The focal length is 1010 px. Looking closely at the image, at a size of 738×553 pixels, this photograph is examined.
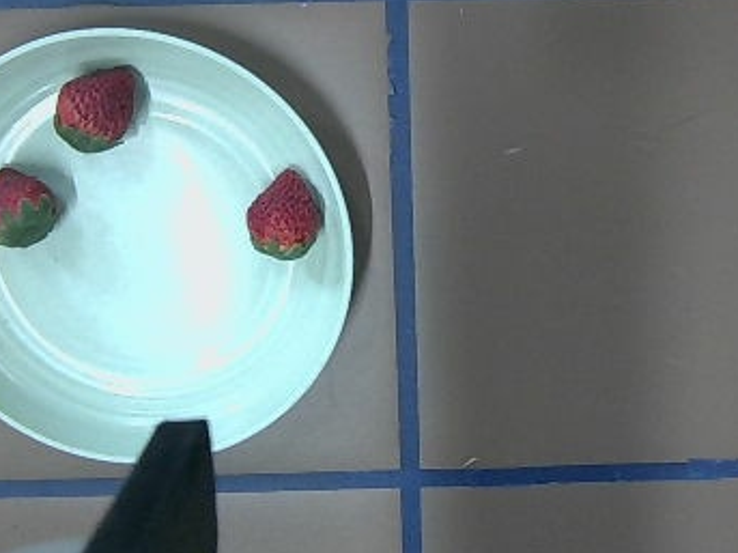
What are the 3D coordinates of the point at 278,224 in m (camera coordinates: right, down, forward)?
(-0.038, -0.022, 0.433)

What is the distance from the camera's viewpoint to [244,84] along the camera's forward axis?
42.9 cm

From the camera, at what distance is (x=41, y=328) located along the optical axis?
482 millimetres

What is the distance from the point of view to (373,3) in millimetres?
434

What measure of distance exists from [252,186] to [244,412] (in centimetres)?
10.6

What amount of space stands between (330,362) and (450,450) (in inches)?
2.93

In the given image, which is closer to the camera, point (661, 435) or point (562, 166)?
point (562, 166)

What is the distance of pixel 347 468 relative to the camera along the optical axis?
1.664 ft

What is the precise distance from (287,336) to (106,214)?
9.9cm

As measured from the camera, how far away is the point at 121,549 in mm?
114

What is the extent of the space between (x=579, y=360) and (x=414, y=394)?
0.081 meters

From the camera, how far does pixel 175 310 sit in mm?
478

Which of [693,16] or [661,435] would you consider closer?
[693,16]

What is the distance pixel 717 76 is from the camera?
435mm

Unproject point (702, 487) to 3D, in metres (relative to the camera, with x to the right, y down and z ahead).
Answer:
(0.166, 0.105, 0.501)

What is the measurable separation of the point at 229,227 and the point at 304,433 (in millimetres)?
111

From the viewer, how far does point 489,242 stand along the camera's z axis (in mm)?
466

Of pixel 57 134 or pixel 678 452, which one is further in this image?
pixel 678 452

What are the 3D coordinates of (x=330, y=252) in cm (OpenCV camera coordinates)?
(-1.7, -1.1, 45.6)

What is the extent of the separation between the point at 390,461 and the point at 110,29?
0.794 feet

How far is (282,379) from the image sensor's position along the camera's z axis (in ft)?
1.550
